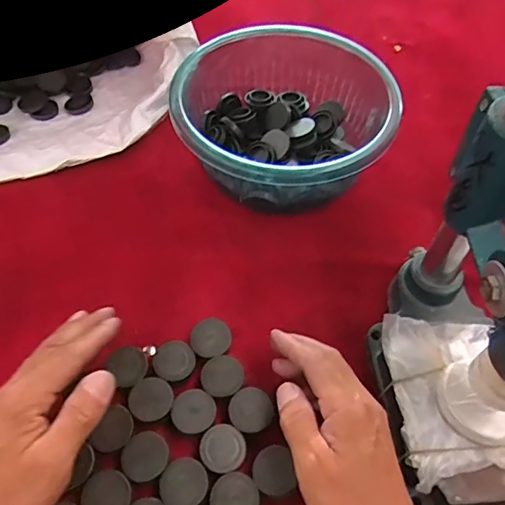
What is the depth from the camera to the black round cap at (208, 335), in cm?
41.0
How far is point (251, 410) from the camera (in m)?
0.370
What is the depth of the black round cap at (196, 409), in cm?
37.1
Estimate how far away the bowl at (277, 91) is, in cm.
49.9
